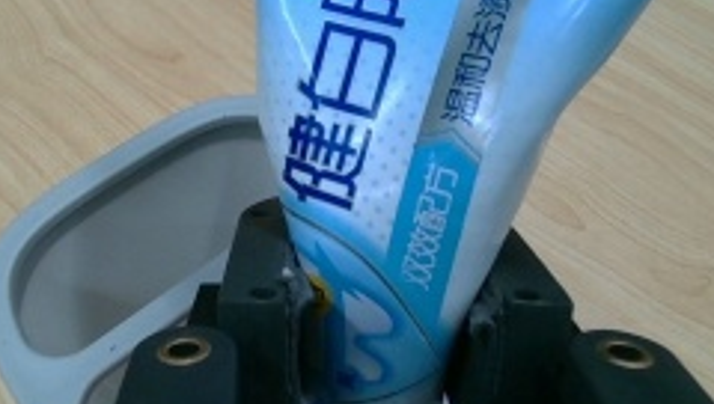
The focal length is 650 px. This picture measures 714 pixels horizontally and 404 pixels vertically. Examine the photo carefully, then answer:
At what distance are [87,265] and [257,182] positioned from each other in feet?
0.13

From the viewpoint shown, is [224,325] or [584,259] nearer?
[224,325]

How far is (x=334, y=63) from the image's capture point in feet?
0.25

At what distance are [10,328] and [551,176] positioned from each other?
8.58 inches

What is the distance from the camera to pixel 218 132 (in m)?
0.14

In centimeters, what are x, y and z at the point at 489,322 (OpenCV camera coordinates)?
(1.6, 1.4, 7.8)

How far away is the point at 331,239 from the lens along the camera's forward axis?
0.260 ft

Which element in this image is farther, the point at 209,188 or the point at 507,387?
the point at 209,188

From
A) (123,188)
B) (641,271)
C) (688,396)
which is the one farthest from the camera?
(641,271)

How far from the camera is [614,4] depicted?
0.07 metres

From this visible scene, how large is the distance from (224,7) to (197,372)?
0.29 metres

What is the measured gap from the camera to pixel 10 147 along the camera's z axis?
10.70 inches

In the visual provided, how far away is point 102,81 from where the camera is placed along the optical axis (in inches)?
11.55

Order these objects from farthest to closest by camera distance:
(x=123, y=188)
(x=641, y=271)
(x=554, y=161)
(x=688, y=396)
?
(x=554, y=161) → (x=641, y=271) → (x=123, y=188) → (x=688, y=396)

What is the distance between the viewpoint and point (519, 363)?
0.08 metres

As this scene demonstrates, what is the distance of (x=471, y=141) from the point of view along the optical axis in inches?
2.97

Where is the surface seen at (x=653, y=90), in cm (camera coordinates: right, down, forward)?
(13.2, -5.0, 30.2)

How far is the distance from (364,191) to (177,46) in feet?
0.84

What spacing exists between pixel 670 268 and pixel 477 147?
0.20 m

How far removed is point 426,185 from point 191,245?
3.30 inches

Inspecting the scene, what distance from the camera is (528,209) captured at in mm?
263

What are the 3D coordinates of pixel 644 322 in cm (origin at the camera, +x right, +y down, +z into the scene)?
(10.2, 4.3, 23.7)

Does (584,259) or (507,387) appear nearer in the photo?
(507,387)
